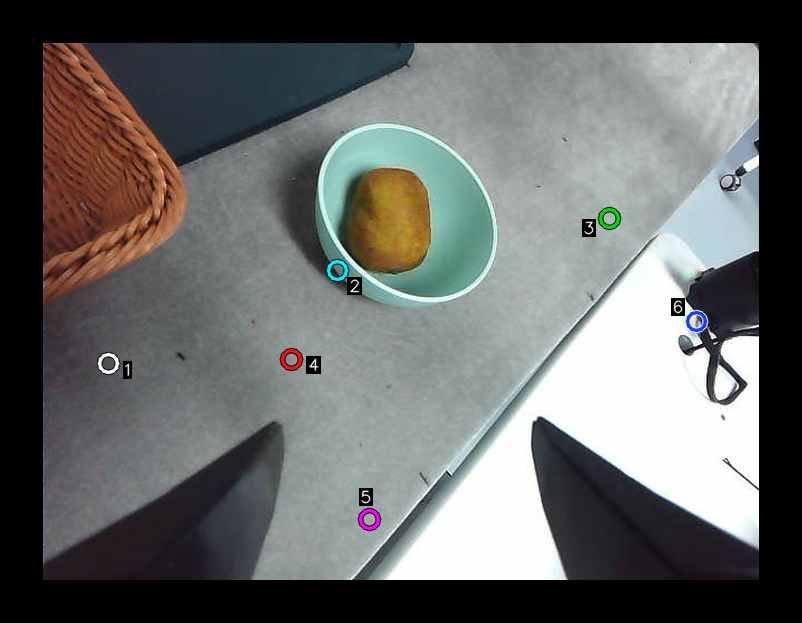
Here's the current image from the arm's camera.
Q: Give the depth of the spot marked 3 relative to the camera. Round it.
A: 48 centimetres
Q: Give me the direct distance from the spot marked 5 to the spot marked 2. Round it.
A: 15 centimetres
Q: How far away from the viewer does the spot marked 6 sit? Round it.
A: 48 centimetres
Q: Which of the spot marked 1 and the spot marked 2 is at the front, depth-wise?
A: the spot marked 1
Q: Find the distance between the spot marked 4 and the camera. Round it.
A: 30 centimetres
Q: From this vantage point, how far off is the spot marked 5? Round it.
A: 29 centimetres
